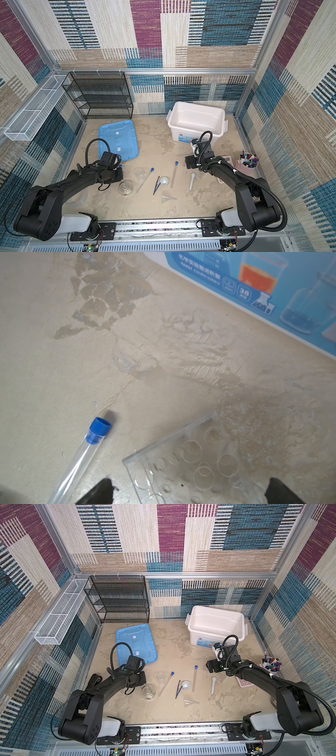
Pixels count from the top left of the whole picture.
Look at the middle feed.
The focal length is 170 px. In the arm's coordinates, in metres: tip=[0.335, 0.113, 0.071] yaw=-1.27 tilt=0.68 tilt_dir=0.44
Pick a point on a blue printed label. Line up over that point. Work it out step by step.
Blue printed label: pixel (316, 306)
Spot straight below the gripper: (195, 469)
Gap right in the image ≈ 0.081 m
Gap up in the image ≈ 0.103 m
Image right, in the arm's axes = (cos(yaw), sin(yaw)) = (cos(-1.27), sin(-1.27)) = (0.296, -0.955)
Image up, in the arm's axes = (-sin(yaw), cos(yaw)) = (0.955, 0.296)
Move = gap right * image right + gap up * image up = 0.081 * (0.296, -0.955) + 0.103 * (0.955, 0.296) = (0.122, -0.047) m
Target = tip + move = (0.335, 0.113) + (0.122, -0.047) = (0.457, 0.066) m
Length of the move = sqrt(0.122^2 + (-0.047)^2) = 0.131 m
Already lined up (within 0.02 m)? 0.131 >= 0.02, so no
